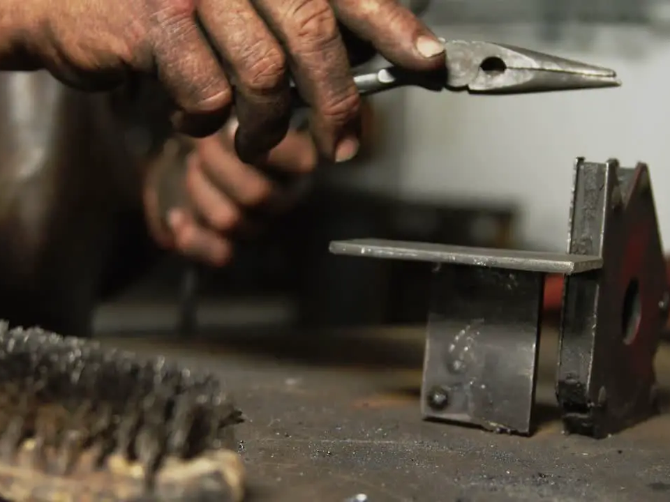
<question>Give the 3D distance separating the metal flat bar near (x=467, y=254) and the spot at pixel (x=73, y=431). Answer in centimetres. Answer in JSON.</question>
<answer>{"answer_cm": 18.1}</answer>
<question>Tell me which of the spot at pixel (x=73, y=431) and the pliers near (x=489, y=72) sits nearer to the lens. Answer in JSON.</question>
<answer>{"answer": "spot at pixel (x=73, y=431)"}</answer>
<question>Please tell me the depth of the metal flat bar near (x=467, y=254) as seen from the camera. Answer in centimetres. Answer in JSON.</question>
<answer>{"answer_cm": 56.4}</answer>
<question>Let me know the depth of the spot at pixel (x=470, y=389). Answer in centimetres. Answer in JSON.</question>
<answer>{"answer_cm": 59.1}</answer>
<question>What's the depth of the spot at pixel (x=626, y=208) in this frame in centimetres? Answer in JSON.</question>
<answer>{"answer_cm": 59.2}</answer>
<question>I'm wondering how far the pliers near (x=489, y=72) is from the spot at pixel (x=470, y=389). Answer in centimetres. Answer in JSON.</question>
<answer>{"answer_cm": 13.2}</answer>
